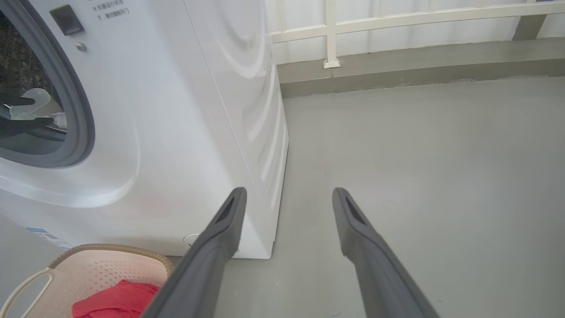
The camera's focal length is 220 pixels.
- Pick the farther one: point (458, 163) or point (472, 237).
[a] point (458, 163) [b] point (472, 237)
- a
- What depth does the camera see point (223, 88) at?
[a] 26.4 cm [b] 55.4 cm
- a
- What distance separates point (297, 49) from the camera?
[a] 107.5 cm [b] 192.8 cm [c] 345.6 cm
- a
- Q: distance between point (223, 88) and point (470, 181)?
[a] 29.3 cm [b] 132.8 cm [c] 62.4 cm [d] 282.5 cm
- c
